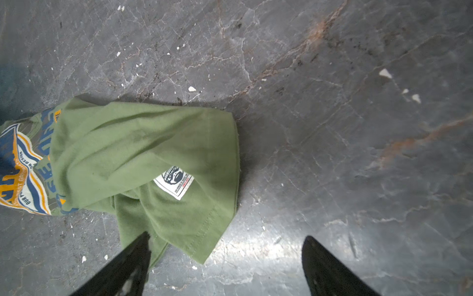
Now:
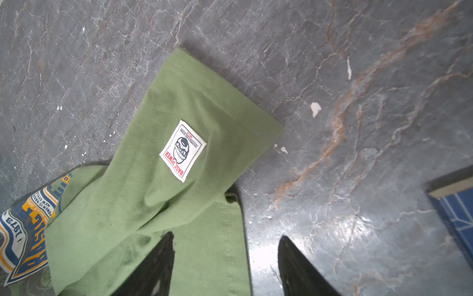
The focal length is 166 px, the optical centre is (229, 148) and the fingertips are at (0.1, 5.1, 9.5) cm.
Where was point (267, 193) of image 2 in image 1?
[374, 147]
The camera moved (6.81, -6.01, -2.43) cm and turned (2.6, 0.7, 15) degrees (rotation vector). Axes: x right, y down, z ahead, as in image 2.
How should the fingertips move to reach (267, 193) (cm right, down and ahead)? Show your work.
Same point in image 1: (374, 147)
Lens distortion: small
Without the rotation = (374, 147) rotated by (-2.6, -0.7, -15) degrees = (366, 118)
Parallax in x = 366 - 267 = 99 px
Pixels from centre = 366 - 229 = 137 px
Depth = (focal length * move right - pixels from centre * move ahead) / parallax = (166 * 6.81 - 137 * (-2.43)) / 99 = (1130.46 - (-332.91)) / 99 = 1463.37 / 99 = 14.8 cm
Right of the camera: about 3.4 cm
Down from the camera: about 3.7 cm
From the fingertips = (right, down, depth) - fingertips = (3.4, 3.7, 14.8) - (0.1, 5.1, 9.5) = (3.3, -1.4, 5.3) cm
Between the fingers? no
